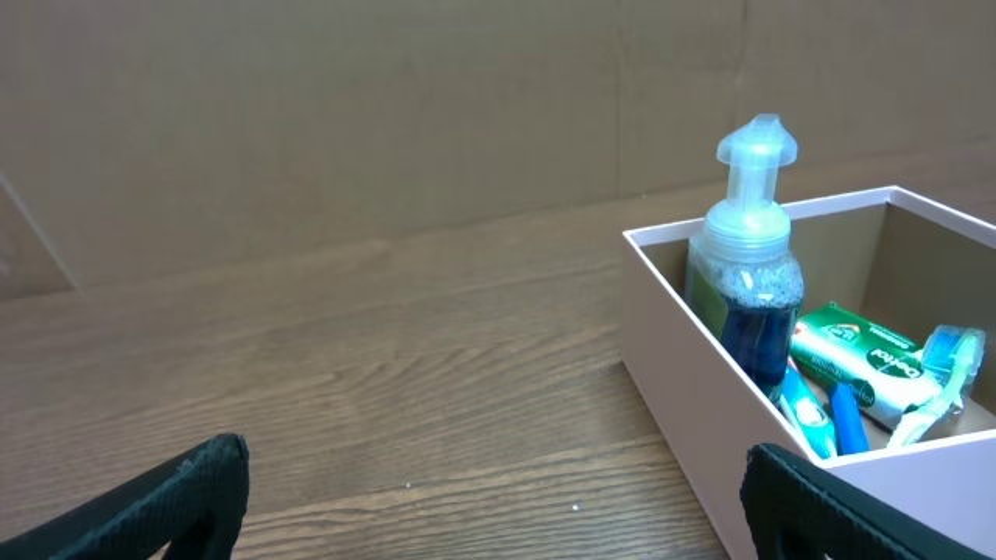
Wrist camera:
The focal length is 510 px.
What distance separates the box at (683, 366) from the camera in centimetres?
approx. 24.5 centimetres

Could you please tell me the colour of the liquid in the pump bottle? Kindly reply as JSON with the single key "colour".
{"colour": "blue"}

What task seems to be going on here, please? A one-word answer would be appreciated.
Packing

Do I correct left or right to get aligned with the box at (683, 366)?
right

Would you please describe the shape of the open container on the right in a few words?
Rectangular, with an open top

